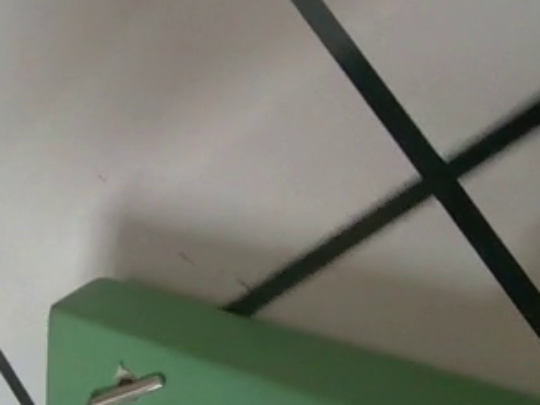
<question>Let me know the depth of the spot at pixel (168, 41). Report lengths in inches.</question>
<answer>Roughly 4.8 inches.</answer>
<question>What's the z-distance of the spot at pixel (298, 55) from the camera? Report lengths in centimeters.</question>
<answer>Roughly 11.4 centimeters.</answer>
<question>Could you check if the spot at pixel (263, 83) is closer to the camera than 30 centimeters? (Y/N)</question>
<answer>Y.</answer>
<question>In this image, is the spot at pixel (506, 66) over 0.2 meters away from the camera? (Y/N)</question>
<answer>N.</answer>
